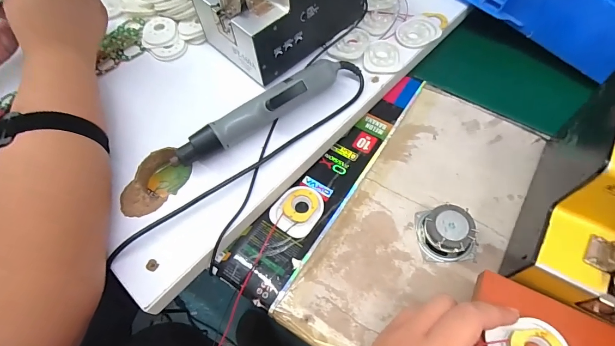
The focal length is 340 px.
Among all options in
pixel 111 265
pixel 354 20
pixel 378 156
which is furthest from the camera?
pixel 354 20

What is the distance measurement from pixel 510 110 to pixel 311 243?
39.2 cm

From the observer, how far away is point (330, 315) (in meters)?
0.321

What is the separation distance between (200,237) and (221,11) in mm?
254

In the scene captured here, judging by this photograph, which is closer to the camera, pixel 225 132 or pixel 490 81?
pixel 225 132

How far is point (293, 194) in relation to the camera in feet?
1.231

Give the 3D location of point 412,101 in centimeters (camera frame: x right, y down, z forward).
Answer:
(13.6, -9.2, 43.7)

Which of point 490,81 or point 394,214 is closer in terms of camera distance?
point 394,214

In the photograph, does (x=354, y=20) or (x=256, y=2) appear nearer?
(x=256, y=2)

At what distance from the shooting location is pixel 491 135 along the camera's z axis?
40.7 centimetres

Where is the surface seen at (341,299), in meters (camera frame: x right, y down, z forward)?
(0.033, 0.123, 0.329)

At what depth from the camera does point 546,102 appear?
0.500m

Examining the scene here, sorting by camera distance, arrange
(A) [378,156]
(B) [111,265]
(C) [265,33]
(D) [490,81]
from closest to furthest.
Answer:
1. (B) [111,265]
2. (C) [265,33]
3. (A) [378,156]
4. (D) [490,81]

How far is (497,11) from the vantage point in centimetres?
46.2

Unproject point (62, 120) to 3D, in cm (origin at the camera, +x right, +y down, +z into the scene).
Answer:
(-27.2, -5.8, 37.8)

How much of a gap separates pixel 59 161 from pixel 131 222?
0.107 meters

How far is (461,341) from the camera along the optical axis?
0.782ft

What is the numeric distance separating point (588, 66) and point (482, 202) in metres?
0.243

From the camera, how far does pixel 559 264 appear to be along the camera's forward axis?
27.3cm

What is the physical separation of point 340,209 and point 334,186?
3.1 centimetres

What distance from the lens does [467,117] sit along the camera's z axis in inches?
16.45

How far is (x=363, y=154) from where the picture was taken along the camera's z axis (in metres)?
0.410

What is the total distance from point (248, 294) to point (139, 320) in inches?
9.98
